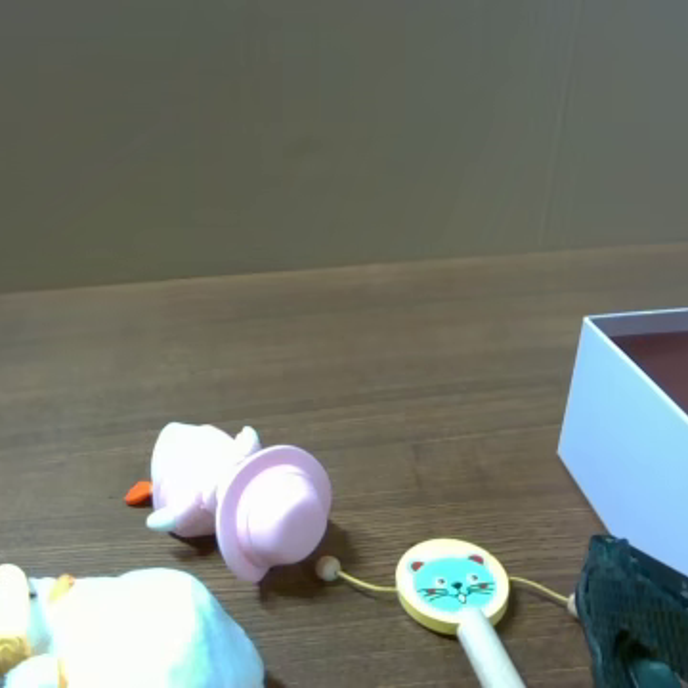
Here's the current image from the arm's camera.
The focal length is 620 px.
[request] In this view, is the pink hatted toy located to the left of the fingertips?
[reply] Yes.
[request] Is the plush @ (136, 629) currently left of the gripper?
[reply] Yes.
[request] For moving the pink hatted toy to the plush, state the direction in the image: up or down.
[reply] down
